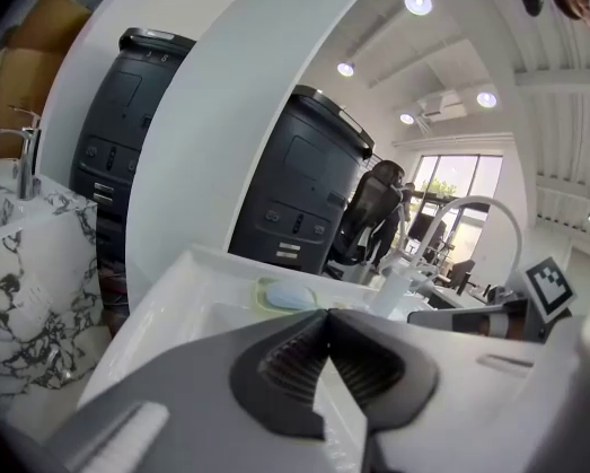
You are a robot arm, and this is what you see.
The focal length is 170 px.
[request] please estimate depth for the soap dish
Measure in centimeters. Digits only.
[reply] 27.5
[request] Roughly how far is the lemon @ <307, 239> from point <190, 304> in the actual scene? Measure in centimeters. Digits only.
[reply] No lemon in view.
